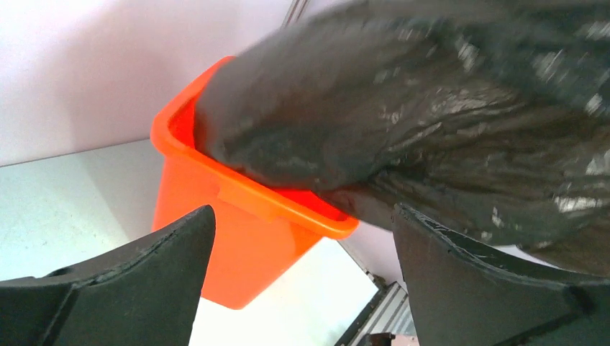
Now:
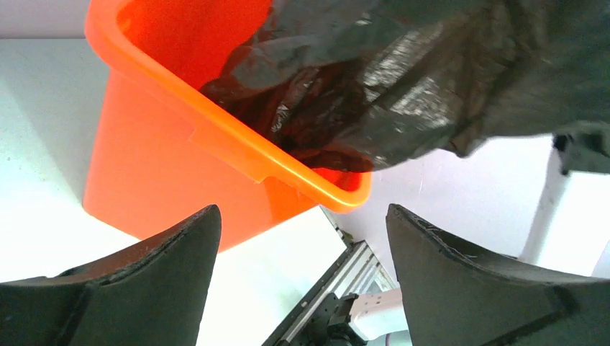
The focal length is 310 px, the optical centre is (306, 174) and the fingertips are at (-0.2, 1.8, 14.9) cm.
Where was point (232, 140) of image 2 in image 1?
[244, 192]
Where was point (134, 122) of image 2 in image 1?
[180, 192]
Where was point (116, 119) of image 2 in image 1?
[168, 192]
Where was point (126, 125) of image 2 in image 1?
[175, 195]
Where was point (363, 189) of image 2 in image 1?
[353, 219]
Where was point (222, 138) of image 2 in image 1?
[238, 191]
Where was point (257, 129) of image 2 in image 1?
[265, 184]
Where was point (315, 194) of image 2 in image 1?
[313, 226]
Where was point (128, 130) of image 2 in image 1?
[176, 199]
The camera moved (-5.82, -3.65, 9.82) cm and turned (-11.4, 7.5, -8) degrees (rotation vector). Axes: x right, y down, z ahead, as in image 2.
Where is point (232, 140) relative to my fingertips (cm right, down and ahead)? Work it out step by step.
In image 1: (244, 192)
Lens distortion: small
Corrected for the turn = (244, 192) rotated by (11.4, -7.5, 8) degrees = (202, 117)
Shift in x = 202 − 232 = -30 px
Pixels from centre = 202 − 306 = -104 px
Depth = (focal length × move right − pixels from centre × move ahead) ÷ shift = (310 × (-5.82) − (-104) × 9.82) ÷ (-30) = (-1804.2 − (-1021.28)) ÷ (-30) = -782.92 ÷ (-30) = 26.1 cm
Right of the camera = (x − centre x) × depth ÷ focal length = (232 − 306) × 26.1 ÷ 310 = -6.2 cm
Down from the camera = (y − centre y) × depth ÷ focal length = (140 − 174) × 26.1 ÷ 310 = -2.9 cm
Offset = (right, down, depth) − fingertips = (-6.2, -2.9, 26.1) − (-0.2, 1.8, 14.9) = (-6.0, -4.7, 11.2) cm
Between the fingers? no
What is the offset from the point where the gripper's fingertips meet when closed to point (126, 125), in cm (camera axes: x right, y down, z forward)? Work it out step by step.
In image 1: (175, 195)
Lens distortion: small
Corrected for the turn = (175, 195) rotated by (11.4, -7.5, 8) degrees = (125, 109)
Shift in y = 109 − 125 = -16 px
Pixels from centre = 109 − 174 = -65 px
Depth = (focal length × move down − pixels from centre × move ahead) ÷ shift = (310 × (-3.65) − (-65) × 9.82) ÷ (-16) = (-1131.5 − (-638.3)) ÷ (-16) = -493.2 ÷ (-16) = 30.8 cm
Right of the camera ≈ -18.1 cm
Down from the camera ≈ -4.9 cm
Offset = (right, down, depth) − fingertips = (-18.1, -4.9, 30.8) − (-0.2, 1.8, 14.9) = (-17.9, -6.7, 15.9) cm
Between the fingers? no
